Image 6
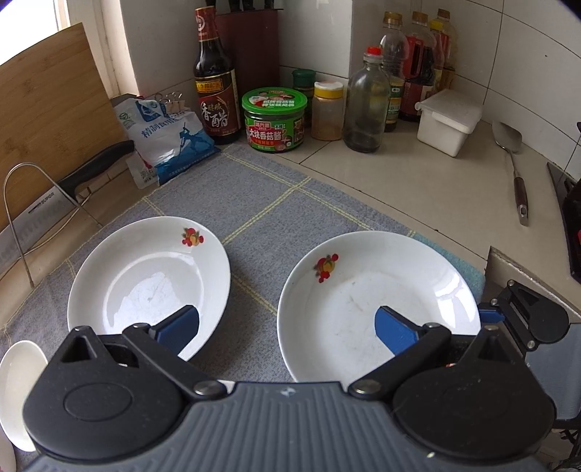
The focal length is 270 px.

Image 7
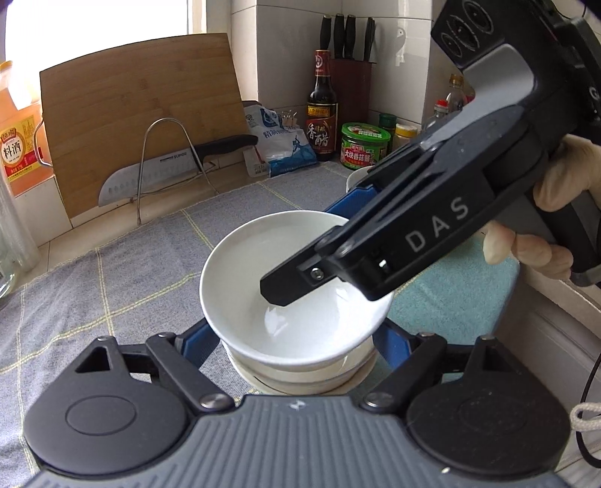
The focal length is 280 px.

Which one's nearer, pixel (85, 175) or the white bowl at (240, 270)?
the white bowl at (240, 270)

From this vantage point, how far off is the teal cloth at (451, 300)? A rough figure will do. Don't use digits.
two hundred eighty-two millimetres

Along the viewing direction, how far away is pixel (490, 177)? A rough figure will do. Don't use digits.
sixty-four millimetres

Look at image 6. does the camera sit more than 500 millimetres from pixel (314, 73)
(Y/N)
N

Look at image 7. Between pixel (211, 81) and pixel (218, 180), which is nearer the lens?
pixel (211, 81)

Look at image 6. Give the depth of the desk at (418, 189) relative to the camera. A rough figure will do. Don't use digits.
three hundred fifty-seven millimetres

